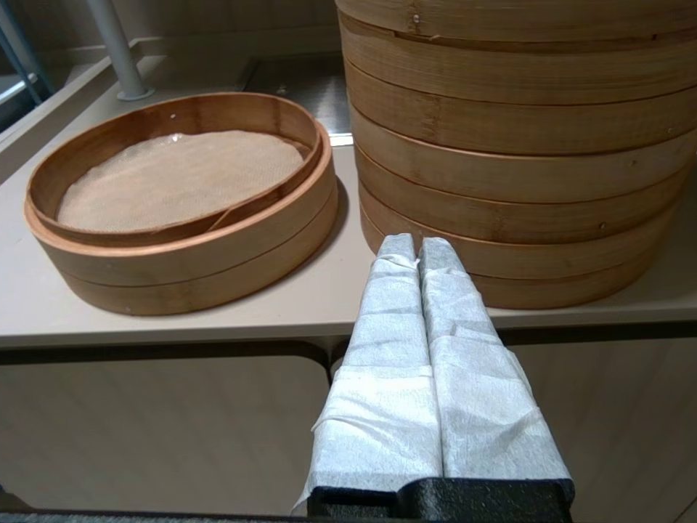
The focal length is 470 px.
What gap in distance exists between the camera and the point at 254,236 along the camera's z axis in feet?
1.23

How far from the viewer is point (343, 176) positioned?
0.53 m

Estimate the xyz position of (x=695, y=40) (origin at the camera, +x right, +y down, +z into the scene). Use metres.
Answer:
(0.181, -0.116, 0.236)

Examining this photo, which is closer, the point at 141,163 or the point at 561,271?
the point at 561,271

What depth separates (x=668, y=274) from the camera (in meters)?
0.37

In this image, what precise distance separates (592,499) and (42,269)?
654 mm

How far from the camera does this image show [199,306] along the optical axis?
0.39 metres

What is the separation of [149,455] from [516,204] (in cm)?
45.4

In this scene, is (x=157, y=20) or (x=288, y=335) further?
(x=157, y=20)

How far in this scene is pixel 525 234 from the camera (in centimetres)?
31.2

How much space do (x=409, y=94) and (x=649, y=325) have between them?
265 mm

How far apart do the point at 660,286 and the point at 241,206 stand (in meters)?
0.33

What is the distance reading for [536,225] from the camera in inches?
12.04

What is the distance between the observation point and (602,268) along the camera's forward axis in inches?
12.99

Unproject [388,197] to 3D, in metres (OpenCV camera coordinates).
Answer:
(0.031, -0.049, 0.360)

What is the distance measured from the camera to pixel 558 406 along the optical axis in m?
0.42

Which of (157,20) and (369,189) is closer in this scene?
(369,189)

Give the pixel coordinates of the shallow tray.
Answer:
(182, 211)
